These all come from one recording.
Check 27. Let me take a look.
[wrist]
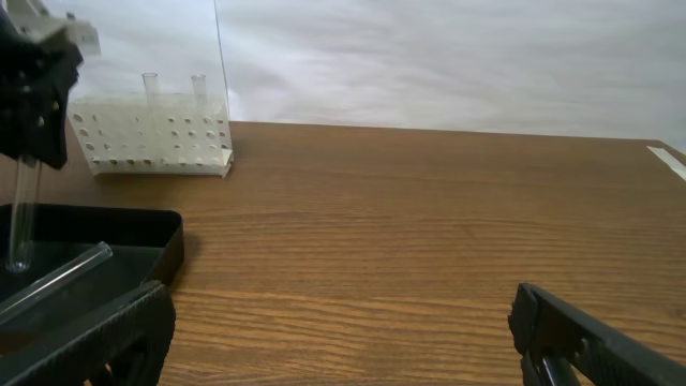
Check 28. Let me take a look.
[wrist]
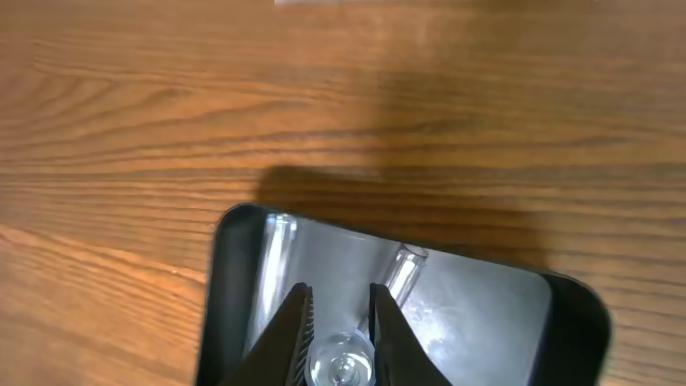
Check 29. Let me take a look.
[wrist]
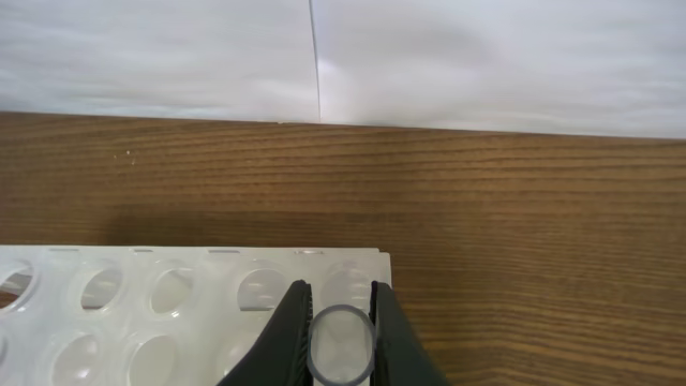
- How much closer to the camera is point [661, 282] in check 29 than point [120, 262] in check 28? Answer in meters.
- 0.048 m
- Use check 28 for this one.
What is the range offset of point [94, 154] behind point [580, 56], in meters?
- approx. 0.085 m
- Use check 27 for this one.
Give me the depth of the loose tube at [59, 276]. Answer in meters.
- approx. 0.310 m
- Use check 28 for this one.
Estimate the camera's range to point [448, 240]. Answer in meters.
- approx. 0.194 m
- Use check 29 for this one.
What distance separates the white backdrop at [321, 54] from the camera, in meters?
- approx. 0.225 m
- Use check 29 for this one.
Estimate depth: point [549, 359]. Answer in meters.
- approx. 0.189 m
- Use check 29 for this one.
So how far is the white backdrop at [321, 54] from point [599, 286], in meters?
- approx. 0.223 m
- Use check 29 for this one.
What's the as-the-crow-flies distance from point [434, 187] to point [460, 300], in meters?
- approx. 0.080 m
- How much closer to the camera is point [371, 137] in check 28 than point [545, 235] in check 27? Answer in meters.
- 0.191 m
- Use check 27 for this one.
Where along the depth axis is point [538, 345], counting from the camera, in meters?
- approx. 0.085 m
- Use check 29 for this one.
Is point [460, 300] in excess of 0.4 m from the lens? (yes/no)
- no
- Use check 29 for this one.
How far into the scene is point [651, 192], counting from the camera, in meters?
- approx. 0.242 m
